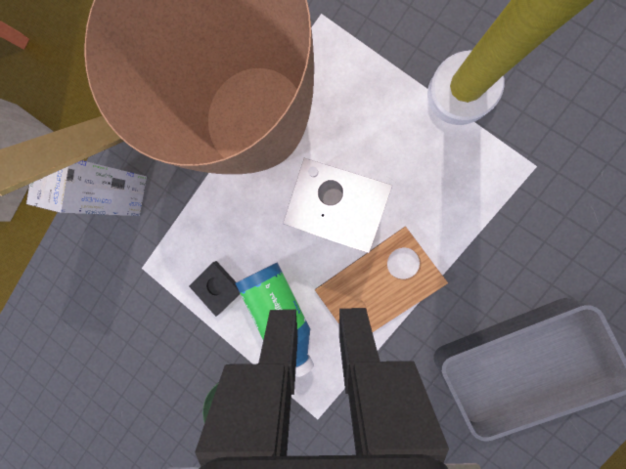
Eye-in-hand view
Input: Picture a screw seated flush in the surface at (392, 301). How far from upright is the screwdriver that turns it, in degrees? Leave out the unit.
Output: 0
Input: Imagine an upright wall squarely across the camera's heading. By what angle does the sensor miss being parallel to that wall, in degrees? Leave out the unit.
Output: 83
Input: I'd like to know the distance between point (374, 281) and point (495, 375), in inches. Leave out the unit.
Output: 8
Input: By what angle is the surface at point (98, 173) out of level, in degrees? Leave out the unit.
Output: 90
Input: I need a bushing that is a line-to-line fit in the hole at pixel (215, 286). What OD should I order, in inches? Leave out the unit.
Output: 1
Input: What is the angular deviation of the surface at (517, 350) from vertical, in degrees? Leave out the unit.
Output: 90
